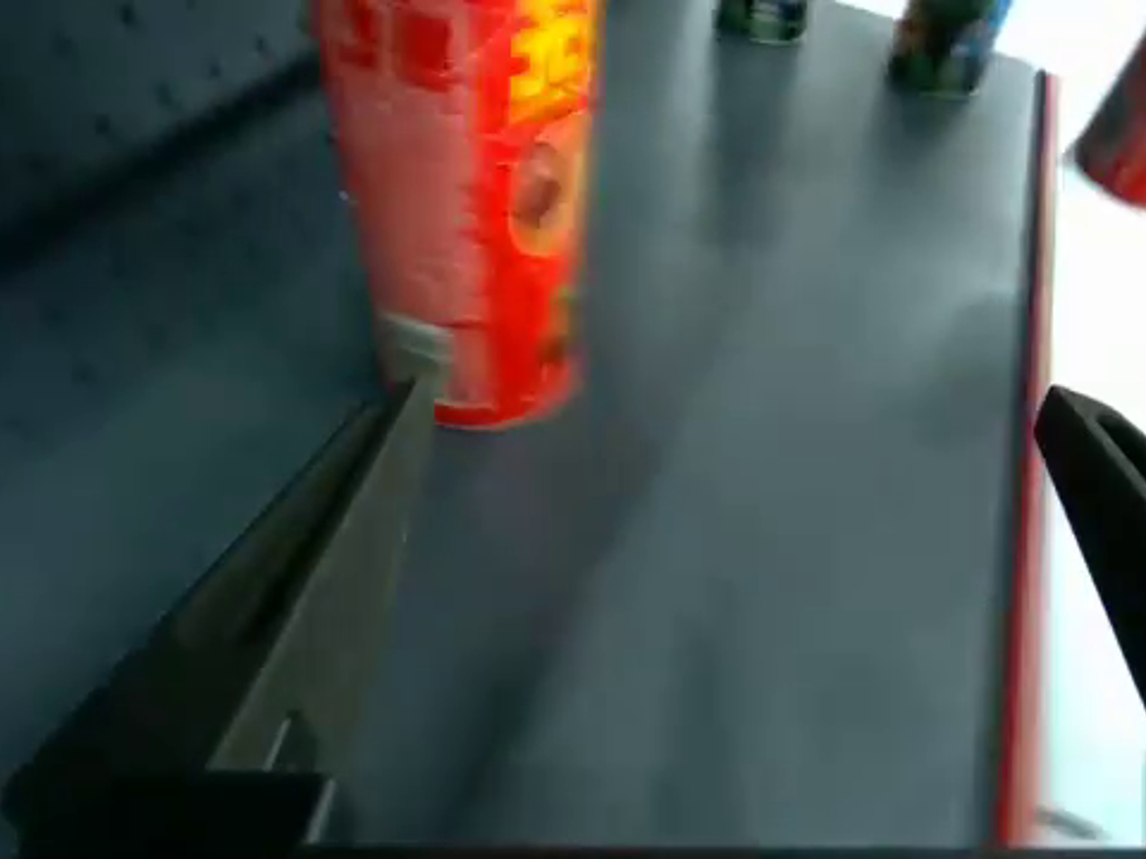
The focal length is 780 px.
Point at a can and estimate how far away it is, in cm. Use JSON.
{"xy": [457, 75], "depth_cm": 17.5}
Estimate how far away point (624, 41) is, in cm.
48.7
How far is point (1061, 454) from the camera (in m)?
0.117
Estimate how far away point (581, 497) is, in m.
0.256
